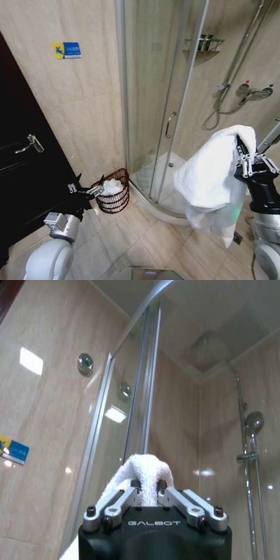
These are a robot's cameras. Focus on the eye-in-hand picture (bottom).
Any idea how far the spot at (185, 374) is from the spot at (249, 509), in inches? Best guess: 36.0 in.
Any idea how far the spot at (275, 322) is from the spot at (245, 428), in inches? Best guess: 21.5 in.
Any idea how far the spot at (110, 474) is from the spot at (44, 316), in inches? Best guess: 28.8 in.
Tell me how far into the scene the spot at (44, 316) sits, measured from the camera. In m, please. 1.028 m.
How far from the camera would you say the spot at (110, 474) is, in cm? Maybe 93.9 cm.
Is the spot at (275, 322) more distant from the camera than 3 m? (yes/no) no
